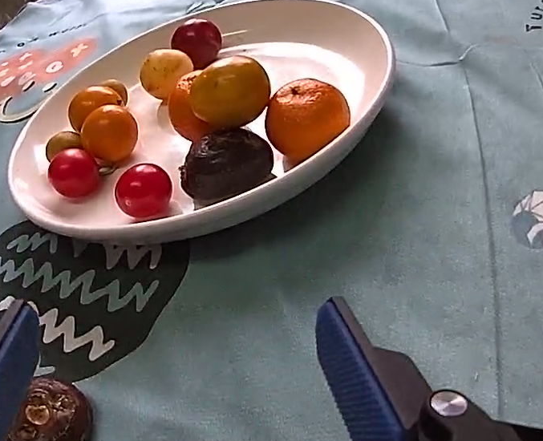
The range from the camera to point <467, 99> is 26.3 centimeters.
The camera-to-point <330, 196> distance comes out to 24.1 centimeters.
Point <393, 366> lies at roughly 9.5 centimeters from the camera.
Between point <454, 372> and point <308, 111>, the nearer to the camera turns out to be point <454, 372>.
